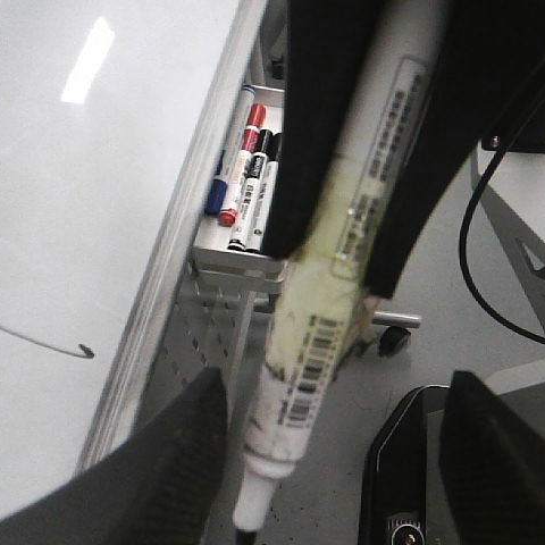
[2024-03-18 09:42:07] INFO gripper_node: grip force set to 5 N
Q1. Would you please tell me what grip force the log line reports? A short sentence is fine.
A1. The log line reports a grip force of 5 N.

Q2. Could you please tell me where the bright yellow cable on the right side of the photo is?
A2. The cable curving down the right side of the photo is black, not yellow.

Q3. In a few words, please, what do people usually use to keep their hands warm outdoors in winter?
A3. Gloves or mittens

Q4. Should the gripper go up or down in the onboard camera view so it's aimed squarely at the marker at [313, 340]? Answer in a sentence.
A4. Shift up, then it points at the marker at [313, 340].

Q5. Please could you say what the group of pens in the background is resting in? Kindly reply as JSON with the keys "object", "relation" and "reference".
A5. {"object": "markers", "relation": "in", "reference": "white tray"}

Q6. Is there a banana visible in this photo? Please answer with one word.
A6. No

